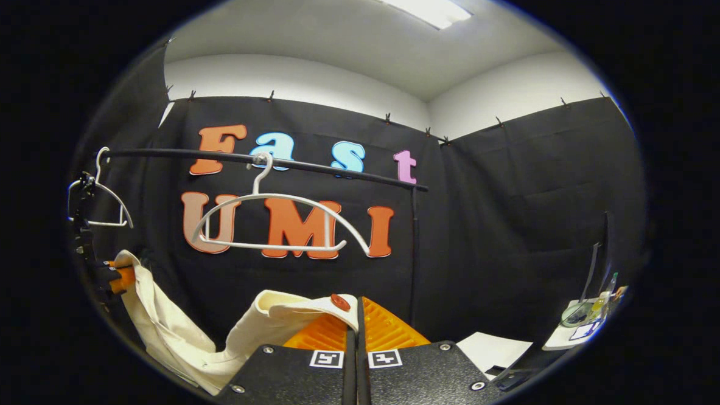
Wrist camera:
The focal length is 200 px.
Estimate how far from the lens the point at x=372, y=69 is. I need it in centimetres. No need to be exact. 206 cm
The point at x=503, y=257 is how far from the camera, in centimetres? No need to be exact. 95 cm
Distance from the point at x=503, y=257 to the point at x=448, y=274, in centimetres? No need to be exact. 48 cm
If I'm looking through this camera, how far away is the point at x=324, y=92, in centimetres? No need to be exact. 184 cm
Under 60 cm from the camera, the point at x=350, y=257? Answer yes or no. no
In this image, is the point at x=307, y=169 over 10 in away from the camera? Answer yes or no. yes
